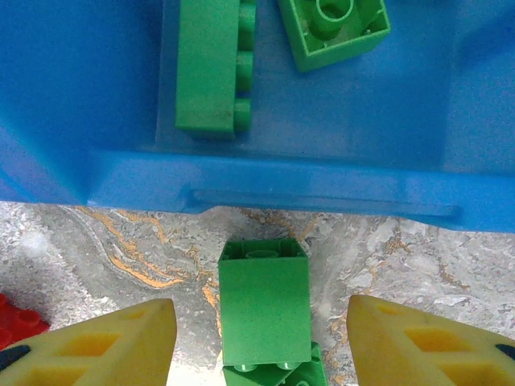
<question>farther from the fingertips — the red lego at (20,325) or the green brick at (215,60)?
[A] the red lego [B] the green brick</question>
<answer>A</answer>
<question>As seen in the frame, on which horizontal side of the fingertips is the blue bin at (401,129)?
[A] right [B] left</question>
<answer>A</answer>
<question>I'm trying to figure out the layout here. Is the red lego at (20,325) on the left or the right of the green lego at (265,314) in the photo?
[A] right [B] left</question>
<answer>B</answer>
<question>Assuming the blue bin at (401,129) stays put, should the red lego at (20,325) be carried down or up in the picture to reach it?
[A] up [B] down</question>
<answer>A</answer>
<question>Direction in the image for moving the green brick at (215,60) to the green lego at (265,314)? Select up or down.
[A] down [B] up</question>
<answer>A</answer>
